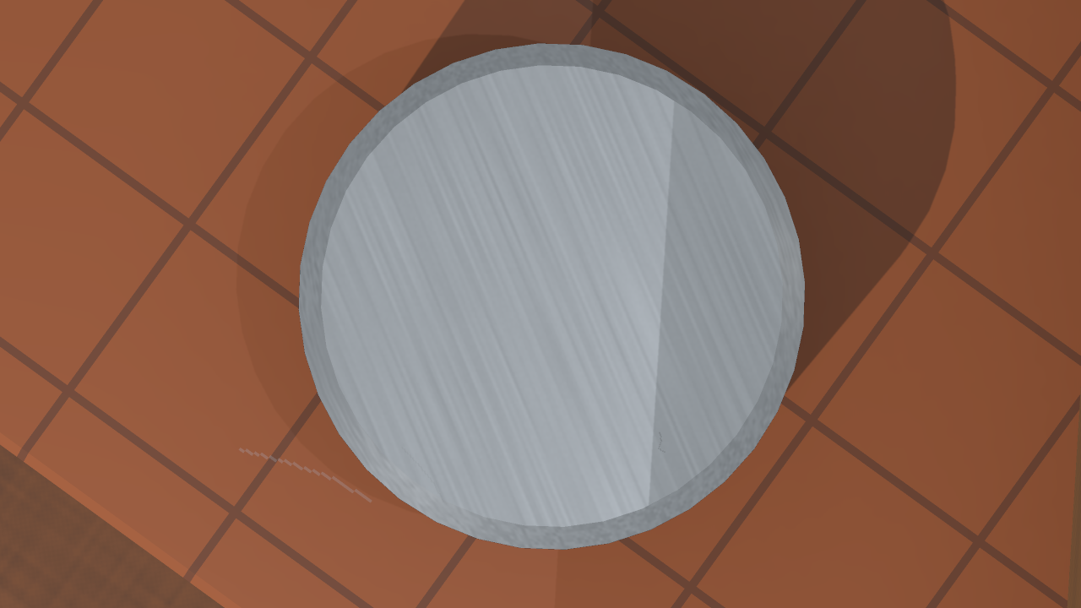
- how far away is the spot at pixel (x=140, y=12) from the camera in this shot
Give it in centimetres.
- 57.6 cm
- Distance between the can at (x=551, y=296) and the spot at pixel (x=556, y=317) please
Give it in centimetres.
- 0.4 cm
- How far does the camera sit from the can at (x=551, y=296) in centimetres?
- 54.0 cm
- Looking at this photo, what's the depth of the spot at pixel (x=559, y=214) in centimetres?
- 54.1 cm
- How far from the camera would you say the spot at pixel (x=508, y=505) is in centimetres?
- 54.0 cm
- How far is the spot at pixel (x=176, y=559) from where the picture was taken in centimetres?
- 57.5 cm
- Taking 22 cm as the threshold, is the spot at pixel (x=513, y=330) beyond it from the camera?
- yes
